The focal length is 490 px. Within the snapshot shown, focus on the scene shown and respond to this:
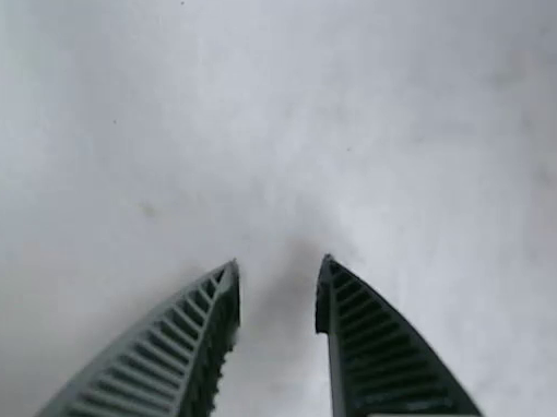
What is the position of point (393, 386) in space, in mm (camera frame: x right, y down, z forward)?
(20, 31, 89)

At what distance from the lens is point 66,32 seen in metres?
0.162

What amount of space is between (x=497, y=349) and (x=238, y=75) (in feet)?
0.353

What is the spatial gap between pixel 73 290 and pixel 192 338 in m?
0.078

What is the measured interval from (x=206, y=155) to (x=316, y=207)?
38 mm

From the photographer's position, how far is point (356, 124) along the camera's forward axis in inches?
5.64

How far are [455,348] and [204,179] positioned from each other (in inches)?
3.44

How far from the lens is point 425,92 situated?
13.9 cm

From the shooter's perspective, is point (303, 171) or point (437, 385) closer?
point (437, 385)

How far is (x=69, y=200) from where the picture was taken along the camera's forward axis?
0.533 ft

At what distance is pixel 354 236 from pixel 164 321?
0.209ft

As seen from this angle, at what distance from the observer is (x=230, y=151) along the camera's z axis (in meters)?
0.151

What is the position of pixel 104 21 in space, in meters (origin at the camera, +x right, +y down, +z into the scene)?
(-0.057, -0.061, 0.159)

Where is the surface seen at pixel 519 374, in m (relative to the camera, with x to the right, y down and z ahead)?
(0.065, 0.045, 0.137)

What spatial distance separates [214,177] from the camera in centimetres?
15.2

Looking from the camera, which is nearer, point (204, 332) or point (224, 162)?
point (204, 332)

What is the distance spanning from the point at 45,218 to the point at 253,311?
0.254ft

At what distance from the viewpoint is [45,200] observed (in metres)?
0.164

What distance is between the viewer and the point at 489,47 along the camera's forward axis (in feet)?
0.446

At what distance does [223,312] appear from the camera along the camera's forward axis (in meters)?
0.112

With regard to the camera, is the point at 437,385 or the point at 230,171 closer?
the point at 437,385
